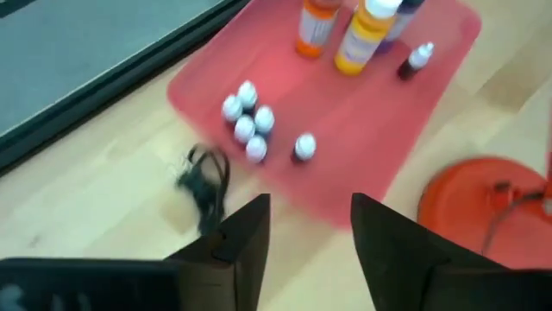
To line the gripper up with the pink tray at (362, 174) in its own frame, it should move 7.4 centimetres to the right and 5.6 centimetres down.
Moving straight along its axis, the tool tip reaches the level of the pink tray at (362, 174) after 16.3 centimetres.
